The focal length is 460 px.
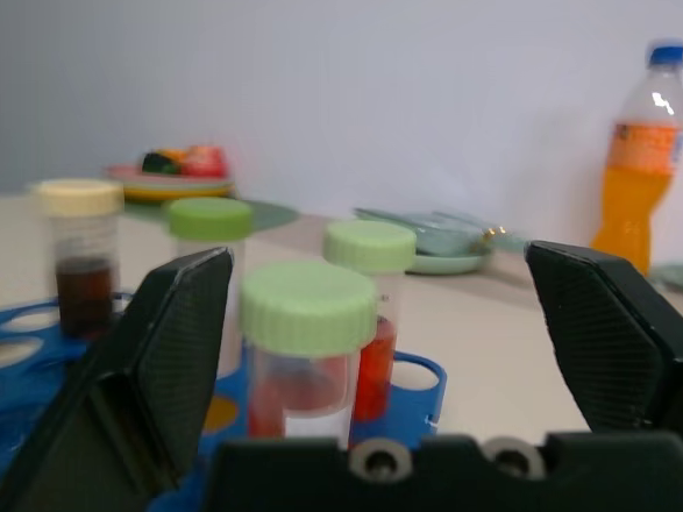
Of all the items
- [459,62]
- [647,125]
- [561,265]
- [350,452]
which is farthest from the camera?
[459,62]

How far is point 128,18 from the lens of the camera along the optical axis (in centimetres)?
83.1

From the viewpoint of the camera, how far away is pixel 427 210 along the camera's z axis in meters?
0.658

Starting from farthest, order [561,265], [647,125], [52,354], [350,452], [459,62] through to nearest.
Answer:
[459,62] → [647,125] → [52,354] → [561,265] → [350,452]

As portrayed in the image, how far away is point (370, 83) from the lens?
65.9cm

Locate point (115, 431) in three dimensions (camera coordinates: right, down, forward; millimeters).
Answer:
(-31, 24, 62)

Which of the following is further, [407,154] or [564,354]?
[407,154]

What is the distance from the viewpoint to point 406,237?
17.1 centimetres

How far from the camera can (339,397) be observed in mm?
118

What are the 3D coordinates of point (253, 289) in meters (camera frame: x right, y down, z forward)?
(-0.022, 0.008, 0.114)

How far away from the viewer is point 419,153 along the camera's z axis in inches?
25.46

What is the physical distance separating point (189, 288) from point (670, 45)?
0.529 meters

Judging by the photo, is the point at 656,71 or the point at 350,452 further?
the point at 656,71

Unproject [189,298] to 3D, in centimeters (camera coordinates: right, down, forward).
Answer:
(-2.6, 0.7, 7.7)

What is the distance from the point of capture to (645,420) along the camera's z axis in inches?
2.56

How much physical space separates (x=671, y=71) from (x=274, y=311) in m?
0.511

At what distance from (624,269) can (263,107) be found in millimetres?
741

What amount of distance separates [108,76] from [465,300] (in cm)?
82.1

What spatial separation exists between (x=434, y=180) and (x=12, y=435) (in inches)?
22.42

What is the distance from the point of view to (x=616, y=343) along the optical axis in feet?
0.232

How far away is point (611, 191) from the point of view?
46.2 centimetres

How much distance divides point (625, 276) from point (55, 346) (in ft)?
0.751
